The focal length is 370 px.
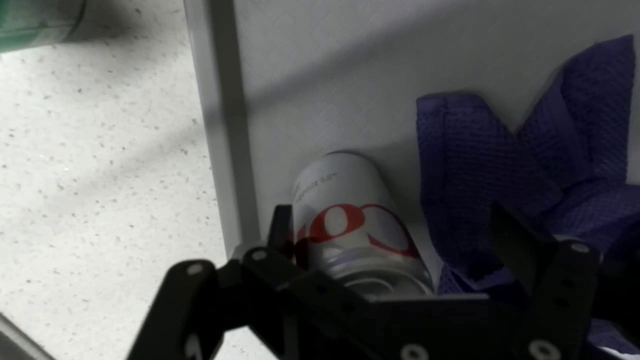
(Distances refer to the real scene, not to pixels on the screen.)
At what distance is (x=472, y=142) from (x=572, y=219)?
7.2 centimetres

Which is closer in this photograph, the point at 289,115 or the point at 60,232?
the point at 289,115

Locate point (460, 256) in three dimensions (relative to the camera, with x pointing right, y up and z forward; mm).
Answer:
(90, -50, 239)

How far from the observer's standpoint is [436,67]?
203mm

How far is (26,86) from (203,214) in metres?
0.12

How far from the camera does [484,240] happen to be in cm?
23.5

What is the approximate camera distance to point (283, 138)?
21.5 cm

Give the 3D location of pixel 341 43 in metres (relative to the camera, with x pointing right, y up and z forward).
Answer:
(0.010, 0.073, 0.196)

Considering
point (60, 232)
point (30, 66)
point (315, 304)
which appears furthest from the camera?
point (60, 232)

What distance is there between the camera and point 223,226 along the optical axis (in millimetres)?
234

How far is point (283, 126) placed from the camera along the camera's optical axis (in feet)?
0.70

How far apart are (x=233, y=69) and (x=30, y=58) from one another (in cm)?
10.4

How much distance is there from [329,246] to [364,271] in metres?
0.02

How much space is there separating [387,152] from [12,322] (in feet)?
0.94

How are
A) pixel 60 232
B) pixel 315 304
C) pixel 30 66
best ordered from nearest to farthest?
pixel 315 304 → pixel 30 66 → pixel 60 232

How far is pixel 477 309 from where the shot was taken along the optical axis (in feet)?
0.31

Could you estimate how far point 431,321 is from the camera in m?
0.09

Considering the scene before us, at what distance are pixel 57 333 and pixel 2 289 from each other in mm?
48

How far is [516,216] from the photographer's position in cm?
14.1

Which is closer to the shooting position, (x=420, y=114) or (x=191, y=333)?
(x=191, y=333)

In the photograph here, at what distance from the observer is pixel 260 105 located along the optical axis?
0.21m

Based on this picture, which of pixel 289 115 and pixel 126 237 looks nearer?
pixel 289 115

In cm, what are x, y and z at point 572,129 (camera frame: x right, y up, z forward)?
(14.0, 2.8, 20.5)
